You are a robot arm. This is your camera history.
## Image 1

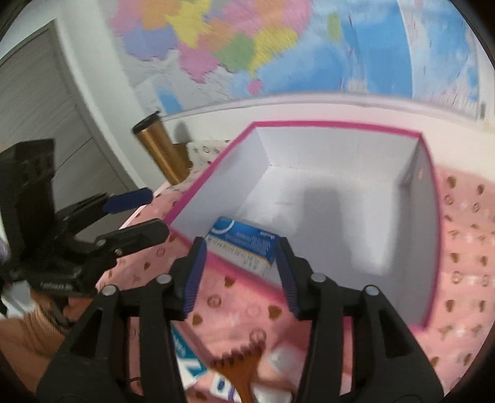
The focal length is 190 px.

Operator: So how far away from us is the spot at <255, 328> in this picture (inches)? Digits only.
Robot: 7.3
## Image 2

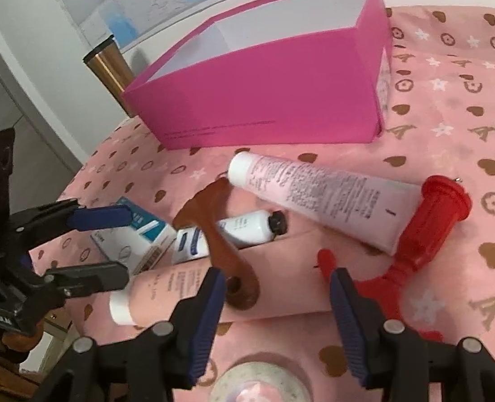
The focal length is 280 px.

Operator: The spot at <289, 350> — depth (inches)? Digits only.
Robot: 5.5
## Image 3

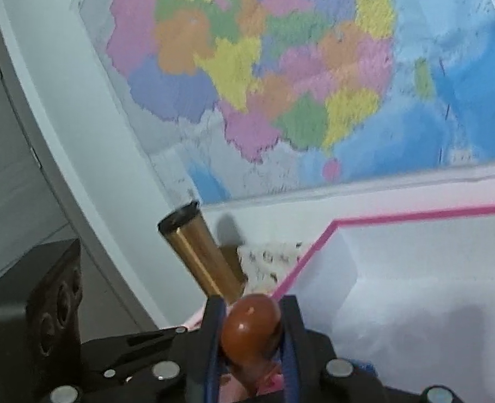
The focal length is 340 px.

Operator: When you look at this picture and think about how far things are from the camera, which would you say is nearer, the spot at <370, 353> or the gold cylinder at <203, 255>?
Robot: spot at <370, 353>
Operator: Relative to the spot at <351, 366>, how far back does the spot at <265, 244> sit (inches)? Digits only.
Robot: 21.7
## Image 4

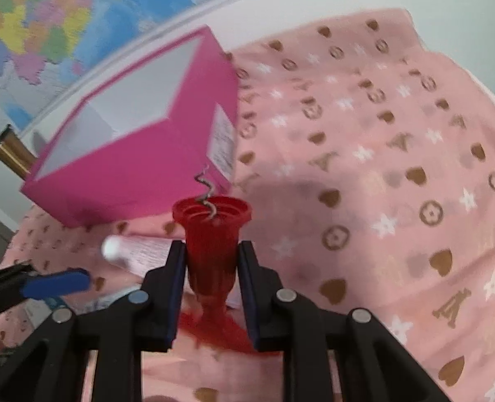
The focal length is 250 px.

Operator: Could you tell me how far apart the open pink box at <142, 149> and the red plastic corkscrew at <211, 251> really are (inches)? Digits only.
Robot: 4.8
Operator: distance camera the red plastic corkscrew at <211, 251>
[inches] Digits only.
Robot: 4.1
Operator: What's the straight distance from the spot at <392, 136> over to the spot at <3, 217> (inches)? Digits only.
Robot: 67.7
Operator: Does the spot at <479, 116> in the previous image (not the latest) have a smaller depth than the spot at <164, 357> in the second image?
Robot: No
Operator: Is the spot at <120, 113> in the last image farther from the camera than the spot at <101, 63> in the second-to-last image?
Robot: No
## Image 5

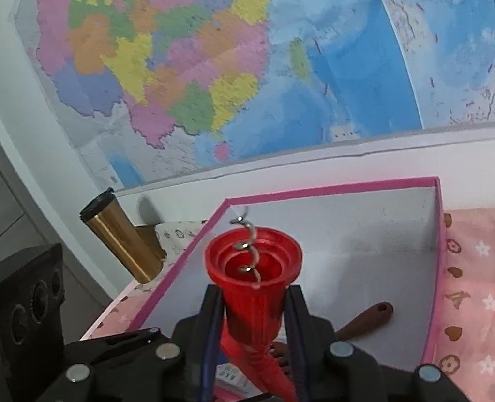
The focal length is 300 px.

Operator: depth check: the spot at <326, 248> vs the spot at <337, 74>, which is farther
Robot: spot at <326, 248>
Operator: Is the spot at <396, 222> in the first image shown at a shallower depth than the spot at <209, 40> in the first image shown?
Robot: Yes
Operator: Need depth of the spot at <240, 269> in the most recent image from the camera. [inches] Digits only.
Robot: 4.6
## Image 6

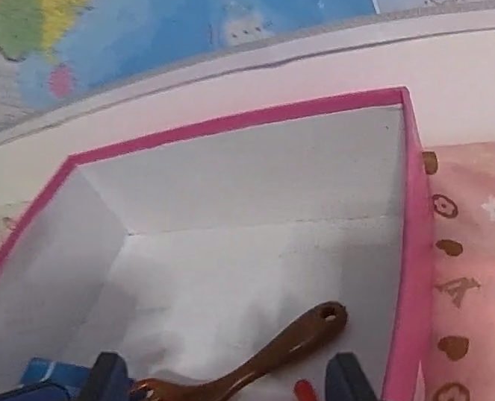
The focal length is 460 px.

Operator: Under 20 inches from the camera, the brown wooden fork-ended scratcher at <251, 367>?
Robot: Yes
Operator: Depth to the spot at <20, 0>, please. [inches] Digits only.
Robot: 13.0
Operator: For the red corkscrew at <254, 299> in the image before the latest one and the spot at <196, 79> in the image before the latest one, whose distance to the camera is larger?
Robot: spot at <196, 79> in the image before the latest one
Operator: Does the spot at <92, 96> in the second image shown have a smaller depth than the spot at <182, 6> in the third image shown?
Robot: No
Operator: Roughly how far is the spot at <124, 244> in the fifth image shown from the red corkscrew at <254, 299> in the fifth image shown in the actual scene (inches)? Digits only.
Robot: 19.6
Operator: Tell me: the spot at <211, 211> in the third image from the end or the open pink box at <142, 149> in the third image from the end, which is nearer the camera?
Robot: spot at <211, 211> in the third image from the end
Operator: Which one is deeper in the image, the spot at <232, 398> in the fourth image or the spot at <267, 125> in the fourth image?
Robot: spot at <267, 125> in the fourth image
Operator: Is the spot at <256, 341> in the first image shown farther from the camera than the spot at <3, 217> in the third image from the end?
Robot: No
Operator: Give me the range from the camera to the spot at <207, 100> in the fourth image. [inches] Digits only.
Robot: 9.0
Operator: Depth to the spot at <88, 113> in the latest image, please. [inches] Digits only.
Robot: 15.7
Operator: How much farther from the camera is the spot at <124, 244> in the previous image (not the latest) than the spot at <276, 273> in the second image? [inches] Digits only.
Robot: 14.6
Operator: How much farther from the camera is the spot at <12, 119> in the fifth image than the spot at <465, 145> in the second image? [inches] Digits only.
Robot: 29.6
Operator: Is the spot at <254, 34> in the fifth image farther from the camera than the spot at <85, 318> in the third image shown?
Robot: No
